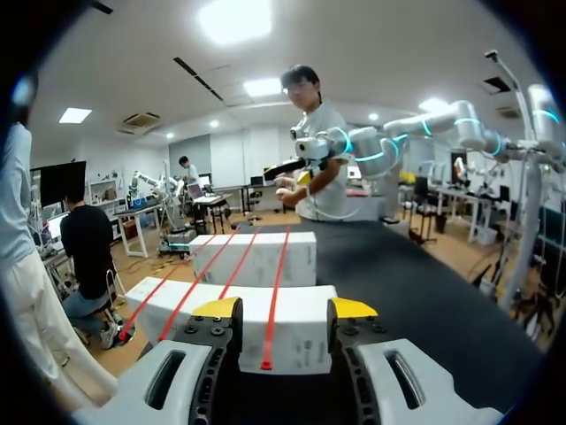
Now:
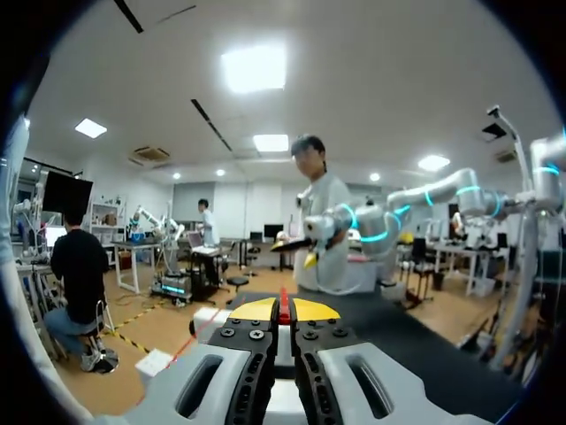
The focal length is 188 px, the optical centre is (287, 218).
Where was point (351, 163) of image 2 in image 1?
[348, 102]
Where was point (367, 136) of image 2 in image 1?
[362, 75]
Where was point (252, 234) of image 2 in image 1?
[252, 179]
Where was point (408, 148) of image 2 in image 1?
[406, 88]
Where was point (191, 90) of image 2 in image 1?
[171, 50]
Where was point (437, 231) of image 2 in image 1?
[439, 175]
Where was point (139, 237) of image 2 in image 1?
[140, 202]
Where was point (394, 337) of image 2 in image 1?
[398, 262]
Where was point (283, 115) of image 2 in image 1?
[272, 58]
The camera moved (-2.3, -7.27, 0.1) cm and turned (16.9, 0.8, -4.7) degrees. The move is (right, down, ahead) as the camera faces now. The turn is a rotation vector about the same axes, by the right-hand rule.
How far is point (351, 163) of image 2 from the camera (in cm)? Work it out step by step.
Same point in image 1: (348, 102)
Lens distortion: too large to triangulate
Estimated depth ≈ 397.8 cm
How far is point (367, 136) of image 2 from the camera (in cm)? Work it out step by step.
Same point in image 1: (362, 75)
Lens distortion: too large to triangulate
Estimated depth ≈ 278.8 cm
